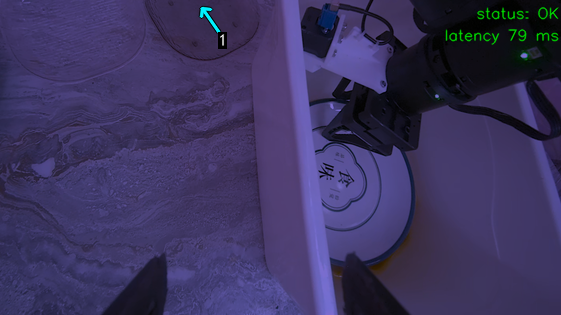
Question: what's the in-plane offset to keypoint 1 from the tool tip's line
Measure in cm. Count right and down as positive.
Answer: -7.4, -4.8

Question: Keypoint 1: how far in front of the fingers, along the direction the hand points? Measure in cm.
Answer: 33.9

